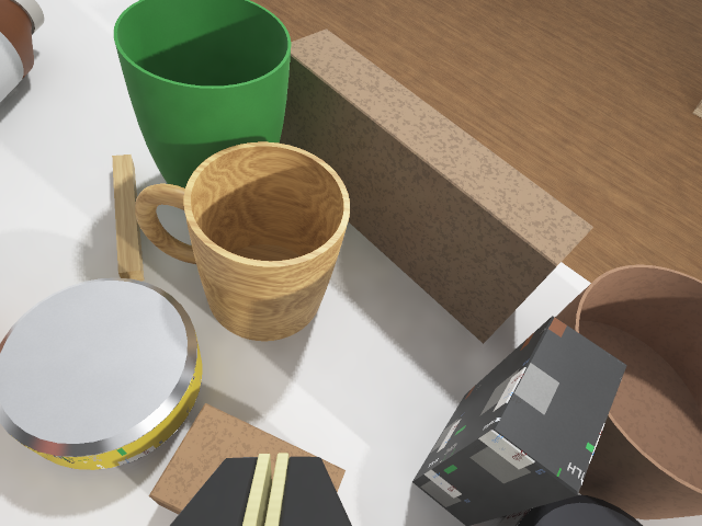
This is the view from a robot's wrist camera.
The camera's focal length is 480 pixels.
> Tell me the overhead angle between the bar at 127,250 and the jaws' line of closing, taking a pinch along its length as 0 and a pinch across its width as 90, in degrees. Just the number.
74
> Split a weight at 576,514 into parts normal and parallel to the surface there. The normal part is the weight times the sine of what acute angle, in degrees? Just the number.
90
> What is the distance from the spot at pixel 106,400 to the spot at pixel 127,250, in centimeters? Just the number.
10
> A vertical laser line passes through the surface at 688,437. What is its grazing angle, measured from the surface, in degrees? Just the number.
90
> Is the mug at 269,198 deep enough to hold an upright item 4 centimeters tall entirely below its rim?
Yes.
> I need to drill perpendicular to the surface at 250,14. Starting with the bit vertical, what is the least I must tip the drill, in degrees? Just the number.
90
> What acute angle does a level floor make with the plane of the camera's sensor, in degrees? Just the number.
35
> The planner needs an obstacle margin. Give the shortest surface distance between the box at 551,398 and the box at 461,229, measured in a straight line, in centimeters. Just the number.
4
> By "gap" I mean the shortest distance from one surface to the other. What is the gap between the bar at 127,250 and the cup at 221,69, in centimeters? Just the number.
2
